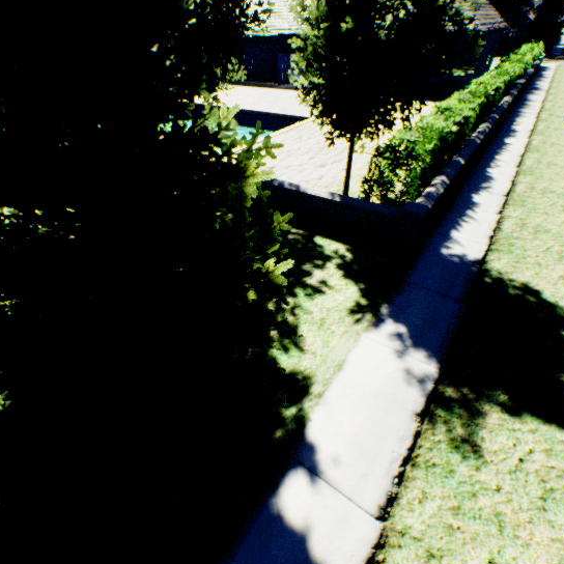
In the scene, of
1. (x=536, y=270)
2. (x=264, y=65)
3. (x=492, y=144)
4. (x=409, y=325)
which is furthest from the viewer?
(x=264, y=65)

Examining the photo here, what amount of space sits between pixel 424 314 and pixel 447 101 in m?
8.76

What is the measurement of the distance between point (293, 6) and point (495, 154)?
944 cm

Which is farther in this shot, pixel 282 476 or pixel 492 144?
pixel 492 144

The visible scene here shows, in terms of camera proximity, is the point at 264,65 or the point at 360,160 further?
the point at 264,65

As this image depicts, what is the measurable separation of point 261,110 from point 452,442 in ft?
64.5

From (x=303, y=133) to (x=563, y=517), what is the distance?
1517cm

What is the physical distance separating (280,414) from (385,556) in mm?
1755

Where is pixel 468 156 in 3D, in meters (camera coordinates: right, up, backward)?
(5.59, 3.82, -10.23)

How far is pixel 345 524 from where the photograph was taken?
346 cm

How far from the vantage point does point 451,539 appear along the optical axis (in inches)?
134

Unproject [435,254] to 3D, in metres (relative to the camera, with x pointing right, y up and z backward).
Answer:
(3.26, 0.60, -7.27)

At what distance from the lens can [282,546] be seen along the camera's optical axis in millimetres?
3298

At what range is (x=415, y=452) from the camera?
402cm

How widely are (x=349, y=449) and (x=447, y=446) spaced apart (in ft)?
3.75

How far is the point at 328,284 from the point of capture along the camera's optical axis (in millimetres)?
6601

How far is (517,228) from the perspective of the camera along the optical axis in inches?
320

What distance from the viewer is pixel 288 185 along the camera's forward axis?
8463mm

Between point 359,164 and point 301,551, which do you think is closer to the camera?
point 301,551

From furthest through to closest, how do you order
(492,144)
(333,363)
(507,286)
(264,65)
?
(264,65) > (492,144) > (507,286) > (333,363)

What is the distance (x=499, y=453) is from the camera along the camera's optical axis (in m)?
4.04

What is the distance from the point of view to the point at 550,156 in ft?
40.1

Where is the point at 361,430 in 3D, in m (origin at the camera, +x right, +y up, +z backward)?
(0.96, -1.82, -4.21)
